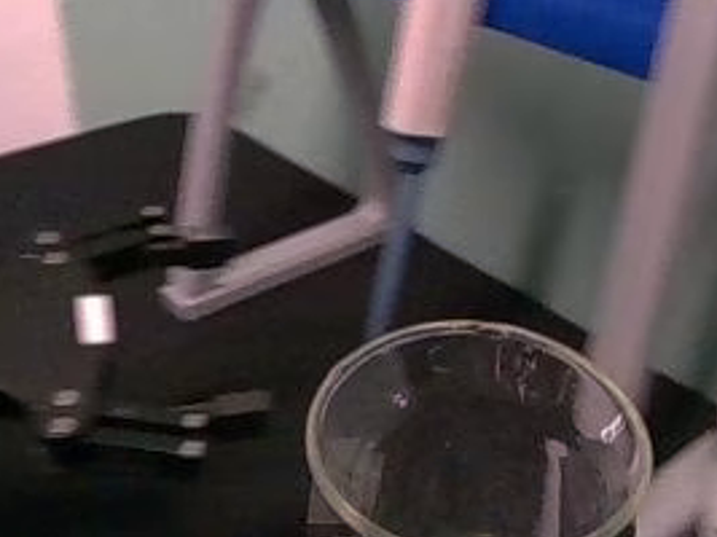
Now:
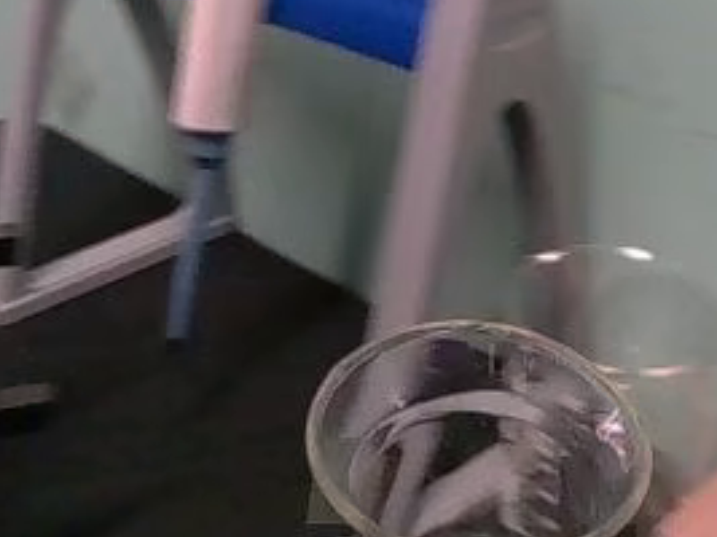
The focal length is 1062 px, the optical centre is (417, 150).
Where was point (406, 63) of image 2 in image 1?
[640, 70]
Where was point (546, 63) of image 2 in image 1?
out of view
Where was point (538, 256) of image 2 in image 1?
out of view
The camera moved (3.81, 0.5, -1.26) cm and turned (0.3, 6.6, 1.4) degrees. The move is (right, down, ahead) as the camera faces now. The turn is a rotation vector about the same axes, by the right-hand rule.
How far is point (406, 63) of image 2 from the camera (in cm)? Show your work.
Match in image 1: (640, 70)
Lens distortion: small
Corrected for the turn = (640, 70) rotated by (-0.3, -6.6, -1.4) degrees = (513, 73)
Parallax in x = 513 − 406 = 107 px
Pixels from centre = 513 − 417 = 96 px
Depth = (focal length × move right − pixels from centre × move ahead) / parallax = (1062 × 3.81 − 96 × (-1.26)) / 107 = (4046.22 − (-120.96)) / 107 = 4167.18 / 107 = 38.9 cm
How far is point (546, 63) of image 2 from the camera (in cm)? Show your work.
Match in image 1: out of view, so can't triangulate
Depth ≈ 40.6 cm
